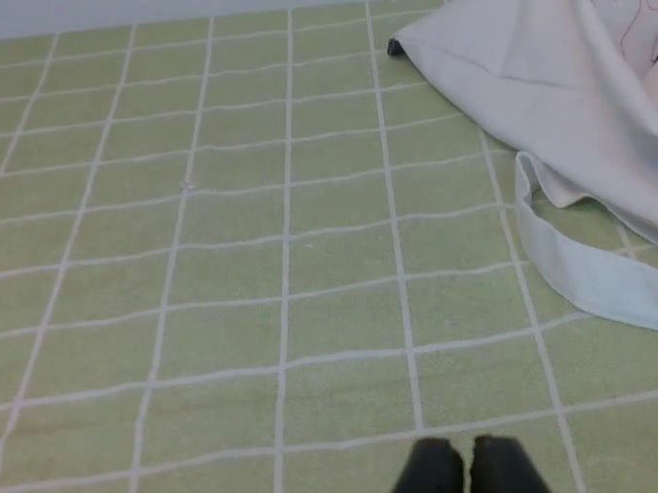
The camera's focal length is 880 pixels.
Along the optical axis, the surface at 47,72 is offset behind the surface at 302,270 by 17 centimeters.
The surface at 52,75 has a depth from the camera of 53 centimeters.
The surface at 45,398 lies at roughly 33 centimeters from the camera.
